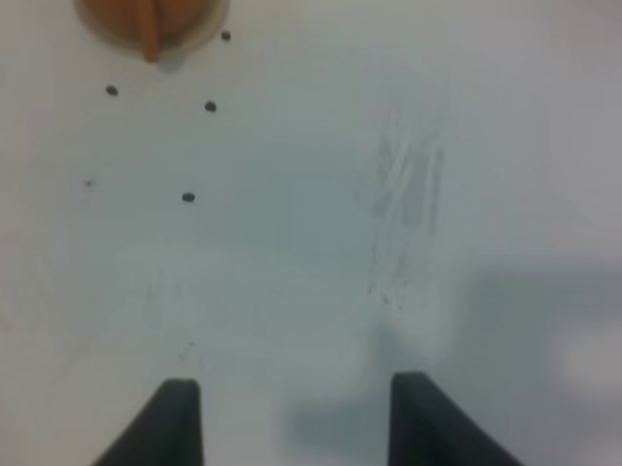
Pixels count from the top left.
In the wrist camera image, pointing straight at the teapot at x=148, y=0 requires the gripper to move up.
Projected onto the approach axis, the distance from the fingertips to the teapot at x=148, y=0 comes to 14.1 inches.
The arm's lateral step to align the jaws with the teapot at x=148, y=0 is 2.7 inches to the left.
